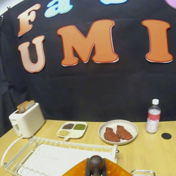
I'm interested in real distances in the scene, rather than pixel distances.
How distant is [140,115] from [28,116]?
64.4 centimetres

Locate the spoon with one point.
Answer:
(96, 165)

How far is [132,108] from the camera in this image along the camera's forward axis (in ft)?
2.25

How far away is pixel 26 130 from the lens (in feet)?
1.91

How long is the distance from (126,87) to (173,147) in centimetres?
43.0

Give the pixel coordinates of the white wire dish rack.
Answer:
(26, 155)

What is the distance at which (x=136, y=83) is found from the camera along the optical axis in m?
0.64

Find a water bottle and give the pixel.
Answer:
(153, 116)

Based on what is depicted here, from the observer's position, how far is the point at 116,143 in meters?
0.47

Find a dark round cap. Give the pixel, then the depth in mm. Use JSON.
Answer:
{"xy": [166, 136], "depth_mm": 461}

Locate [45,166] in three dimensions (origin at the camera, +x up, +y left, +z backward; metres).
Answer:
(-0.337, 0.175, -0.373)

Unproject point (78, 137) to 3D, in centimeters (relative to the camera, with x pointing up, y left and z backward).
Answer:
(-26.9, 5.1, -55.7)

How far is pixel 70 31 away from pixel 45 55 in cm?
25.0

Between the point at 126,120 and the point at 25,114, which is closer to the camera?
the point at 25,114

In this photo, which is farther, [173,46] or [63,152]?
[173,46]

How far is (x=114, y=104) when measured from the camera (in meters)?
0.72

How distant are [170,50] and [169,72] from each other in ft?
0.45

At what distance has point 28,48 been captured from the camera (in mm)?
828

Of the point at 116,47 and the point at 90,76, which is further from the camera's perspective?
the point at 90,76

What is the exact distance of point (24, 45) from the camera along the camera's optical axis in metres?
0.83

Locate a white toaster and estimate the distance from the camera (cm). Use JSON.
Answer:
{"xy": [26, 119], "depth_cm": 59.3}

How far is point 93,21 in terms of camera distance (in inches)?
24.51
